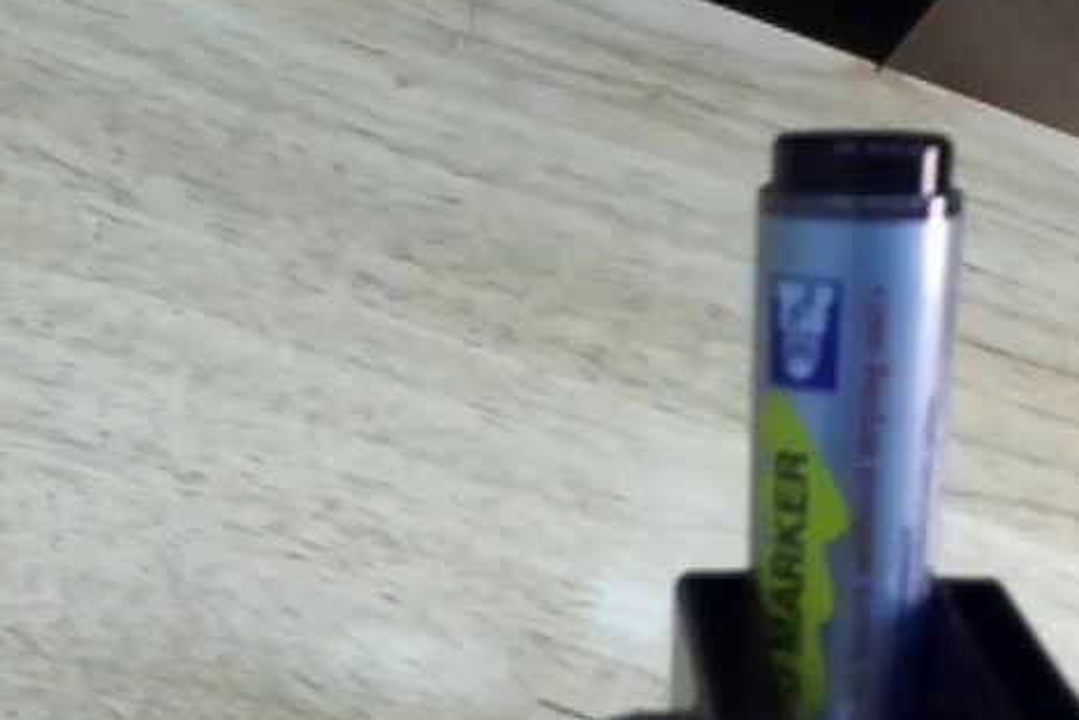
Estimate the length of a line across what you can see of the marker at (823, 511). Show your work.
Physical span ≈ 1.7 cm
Edge pixels: (750, 505), (933, 520)
Span in pixels = √((933 − 750)² + (520 − 505)²) = 184 px
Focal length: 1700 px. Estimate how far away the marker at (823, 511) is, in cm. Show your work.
Distance from the camera = focal length × physical span / span in pixels = 1700 × 1.7 / 184 = 15.7 cm
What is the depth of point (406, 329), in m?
0.332
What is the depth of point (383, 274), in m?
0.333
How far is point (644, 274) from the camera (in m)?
0.342
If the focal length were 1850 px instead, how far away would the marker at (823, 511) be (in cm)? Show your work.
Distance from the camera = focal length × physical span / span in pixels = 1850 × 1.7 / 184 = 17.1 cm
